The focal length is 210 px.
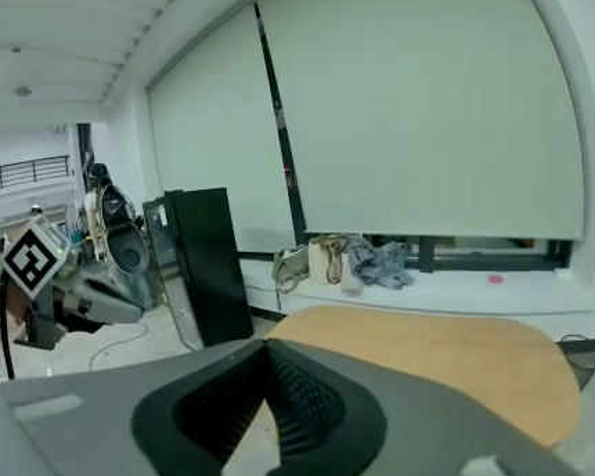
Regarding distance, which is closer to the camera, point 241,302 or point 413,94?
point 413,94

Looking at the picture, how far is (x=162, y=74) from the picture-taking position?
177.0 centimetres

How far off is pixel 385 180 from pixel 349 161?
0.234 meters

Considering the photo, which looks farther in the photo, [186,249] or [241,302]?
[241,302]

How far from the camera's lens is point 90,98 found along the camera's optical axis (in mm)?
1933

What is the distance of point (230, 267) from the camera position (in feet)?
3.966

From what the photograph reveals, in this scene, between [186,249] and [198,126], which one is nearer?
[186,249]

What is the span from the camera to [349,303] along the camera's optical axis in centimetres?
110.1

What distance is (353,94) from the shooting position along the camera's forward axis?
3.525 ft

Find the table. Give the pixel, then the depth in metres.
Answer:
(444, 357), 0.514 metres

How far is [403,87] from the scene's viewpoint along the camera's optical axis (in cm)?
94.2

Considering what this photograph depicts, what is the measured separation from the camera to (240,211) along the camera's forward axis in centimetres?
169.2

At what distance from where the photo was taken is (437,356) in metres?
0.526

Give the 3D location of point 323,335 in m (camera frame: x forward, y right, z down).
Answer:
(0.707, 0.097, 0.344)

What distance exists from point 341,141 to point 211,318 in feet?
4.205

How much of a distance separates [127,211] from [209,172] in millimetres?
839

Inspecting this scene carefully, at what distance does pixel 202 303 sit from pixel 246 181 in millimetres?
985

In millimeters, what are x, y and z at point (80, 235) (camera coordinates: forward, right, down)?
(3151, -4690, -75)
